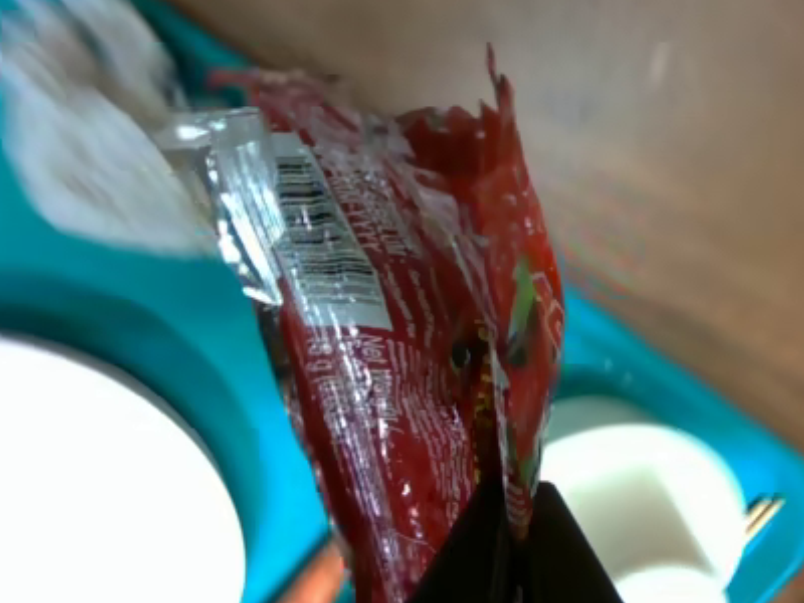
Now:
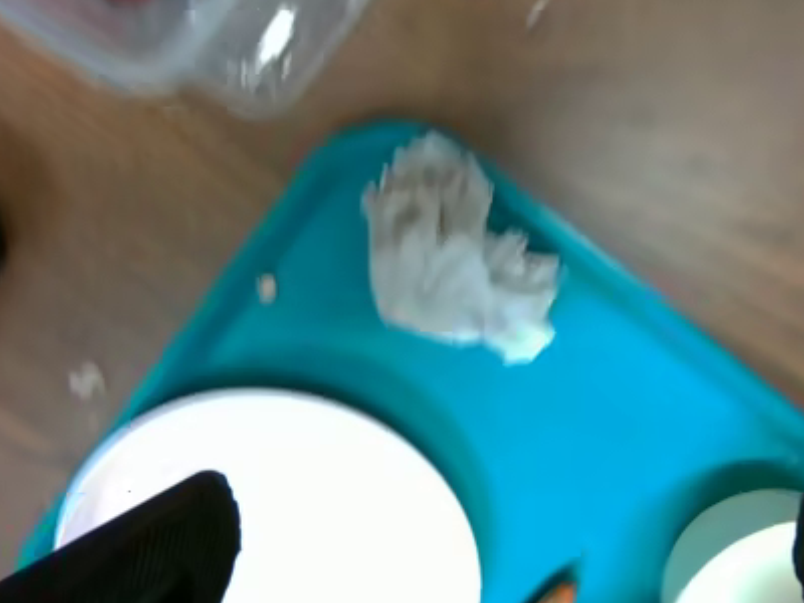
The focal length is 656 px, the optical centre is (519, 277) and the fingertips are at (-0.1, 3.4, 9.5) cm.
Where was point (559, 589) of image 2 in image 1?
[318, 562]
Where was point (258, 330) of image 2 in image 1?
out of view
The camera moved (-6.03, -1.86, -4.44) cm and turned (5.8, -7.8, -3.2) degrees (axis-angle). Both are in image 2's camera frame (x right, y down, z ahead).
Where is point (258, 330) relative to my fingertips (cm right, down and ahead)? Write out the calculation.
In image 1: out of view, so can't triangulate
Depth ≈ 28.3 cm
Right of the camera = (x − centre x) × depth ÷ focal length = (258 − 519) × 28.3 ÷ 656 = -11.3 cm
Down from the camera = (y − centre y) × depth ÷ focal length = (330 − 277) × 28.3 ÷ 656 = 2.3 cm
Offset = (right, down, depth) − fingertips = (-11.3, 2.3, 28.3) − (-0.1, 3.4, 9.5) = (-11.2, -1.1, 18.8) cm
If I closed now, would that point be between the fingertips? no
